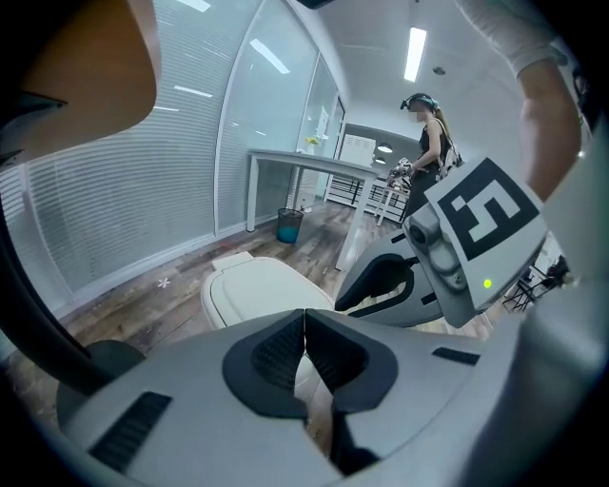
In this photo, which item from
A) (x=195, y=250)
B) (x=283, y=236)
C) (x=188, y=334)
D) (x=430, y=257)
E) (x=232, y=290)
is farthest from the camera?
(x=283, y=236)

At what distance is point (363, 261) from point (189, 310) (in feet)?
2.614

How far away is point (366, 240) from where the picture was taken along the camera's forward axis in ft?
5.639

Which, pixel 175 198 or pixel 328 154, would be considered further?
pixel 328 154

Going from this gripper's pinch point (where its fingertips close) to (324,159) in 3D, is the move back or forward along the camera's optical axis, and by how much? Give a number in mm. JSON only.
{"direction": "forward", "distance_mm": 721}

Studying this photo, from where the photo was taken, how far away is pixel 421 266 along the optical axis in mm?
102

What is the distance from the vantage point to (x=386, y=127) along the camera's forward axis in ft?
7.830

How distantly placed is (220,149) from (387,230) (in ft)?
8.273

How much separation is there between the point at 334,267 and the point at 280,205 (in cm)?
107.6

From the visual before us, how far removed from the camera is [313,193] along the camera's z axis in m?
2.344

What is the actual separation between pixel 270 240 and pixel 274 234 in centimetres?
12.6

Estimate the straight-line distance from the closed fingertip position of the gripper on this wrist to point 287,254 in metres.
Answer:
1.033

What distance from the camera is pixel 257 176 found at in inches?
44.66

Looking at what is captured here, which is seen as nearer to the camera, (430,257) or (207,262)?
(430,257)

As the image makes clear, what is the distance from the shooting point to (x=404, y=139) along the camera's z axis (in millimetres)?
2502

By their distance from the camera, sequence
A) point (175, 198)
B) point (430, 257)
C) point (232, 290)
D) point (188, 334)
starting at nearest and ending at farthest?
point (430, 257)
point (232, 290)
point (188, 334)
point (175, 198)

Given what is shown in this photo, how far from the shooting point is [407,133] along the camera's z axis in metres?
2.275

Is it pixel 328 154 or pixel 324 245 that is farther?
pixel 328 154

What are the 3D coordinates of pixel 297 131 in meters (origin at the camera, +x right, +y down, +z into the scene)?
(-0.100, -1.320, 1.447)

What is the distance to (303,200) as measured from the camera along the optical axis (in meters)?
2.081

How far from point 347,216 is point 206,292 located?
2.470m

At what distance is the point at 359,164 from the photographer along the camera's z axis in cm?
104.1

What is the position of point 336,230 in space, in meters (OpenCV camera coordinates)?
(0.380, -0.161, 1.767)

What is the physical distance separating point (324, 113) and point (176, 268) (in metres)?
2.641

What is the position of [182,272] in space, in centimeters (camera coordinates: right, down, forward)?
(-74.9, 17.6, 70.9)

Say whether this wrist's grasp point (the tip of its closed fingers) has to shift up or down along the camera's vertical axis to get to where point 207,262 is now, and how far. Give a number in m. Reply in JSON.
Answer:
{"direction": "down", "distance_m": 0.069}

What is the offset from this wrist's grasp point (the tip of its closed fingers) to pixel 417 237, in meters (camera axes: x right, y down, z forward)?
(0.092, -0.059, 0.001)
